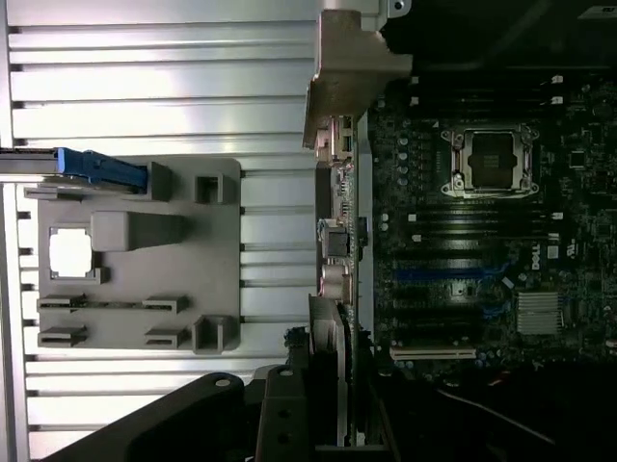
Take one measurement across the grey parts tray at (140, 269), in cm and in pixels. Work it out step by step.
True span: about 21.6 cm
Edges: (39, 253), (239, 254)
Apparent span = sqrt((239 - 39)^2 + (254 - 253)^2) = 200 px
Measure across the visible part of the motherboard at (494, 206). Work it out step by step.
True span: about 30.7 cm
Edges: (491, 72), (499, 366)
Apparent span = sqrt((499 - 491)^2 + (366 - 72)^2) = 294 px
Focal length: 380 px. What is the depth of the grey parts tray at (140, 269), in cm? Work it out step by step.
Depth = focal length * true span / apparent span = 380 * 21.6 / 200 = 41.0 cm
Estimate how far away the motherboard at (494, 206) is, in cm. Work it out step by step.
Depth = focal length * true span / apparent span = 380 * 30.7 / 294 = 39.7 cm
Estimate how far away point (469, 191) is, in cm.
38.9
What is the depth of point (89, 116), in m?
0.409
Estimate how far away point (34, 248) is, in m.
0.415
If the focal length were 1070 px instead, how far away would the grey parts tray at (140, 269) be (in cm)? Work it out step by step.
Depth = focal length * true span / apparent span = 1070 * 21.6 / 200 = 115.6 cm
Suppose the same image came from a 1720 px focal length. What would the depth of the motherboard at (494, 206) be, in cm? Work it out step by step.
Depth = focal length * true span / apparent span = 1720 * 30.7 / 294 = 179.6 cm
